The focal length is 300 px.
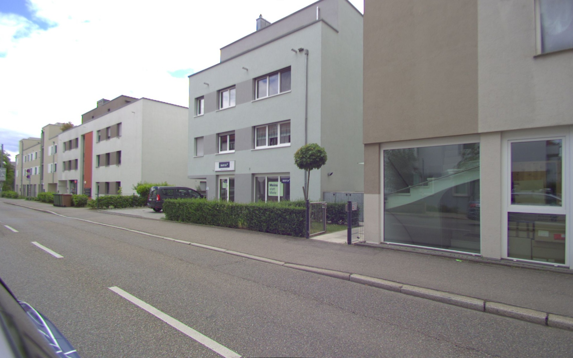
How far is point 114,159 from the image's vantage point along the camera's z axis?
30766 millimetres

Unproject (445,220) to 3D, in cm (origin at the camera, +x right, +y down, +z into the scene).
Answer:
(434, 111, 792)

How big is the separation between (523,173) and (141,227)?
491 inches

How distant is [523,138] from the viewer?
5.81 metres

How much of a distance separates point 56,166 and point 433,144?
5696 cm

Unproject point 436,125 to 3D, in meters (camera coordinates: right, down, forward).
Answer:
(3.45, -1.14, 6.65)

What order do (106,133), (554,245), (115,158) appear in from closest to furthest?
(554,245) → (115,158) → (106,133)

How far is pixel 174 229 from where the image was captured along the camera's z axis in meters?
11.3

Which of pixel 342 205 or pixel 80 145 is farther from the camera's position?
pixel 80 145

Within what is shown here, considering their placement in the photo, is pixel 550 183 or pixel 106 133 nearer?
pixel 550 183

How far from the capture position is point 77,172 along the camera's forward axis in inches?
1543

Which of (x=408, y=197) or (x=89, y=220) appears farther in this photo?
(x=89, y=220)

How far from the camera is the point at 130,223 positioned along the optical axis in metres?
13.6

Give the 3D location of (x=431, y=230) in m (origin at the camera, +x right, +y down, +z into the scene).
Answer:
(4.25, 1.46, 8.49)

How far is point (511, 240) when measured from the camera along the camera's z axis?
5.89m

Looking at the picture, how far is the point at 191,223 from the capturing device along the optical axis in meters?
12.6

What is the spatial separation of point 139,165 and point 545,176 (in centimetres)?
2769

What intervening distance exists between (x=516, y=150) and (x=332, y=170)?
29.7 ft

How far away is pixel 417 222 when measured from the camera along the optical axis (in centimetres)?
832

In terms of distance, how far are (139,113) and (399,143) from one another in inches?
1017

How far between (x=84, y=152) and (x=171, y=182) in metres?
18.6

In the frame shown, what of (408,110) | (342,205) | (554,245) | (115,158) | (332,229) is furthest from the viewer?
(115,158)

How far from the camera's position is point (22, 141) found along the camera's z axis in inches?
2638
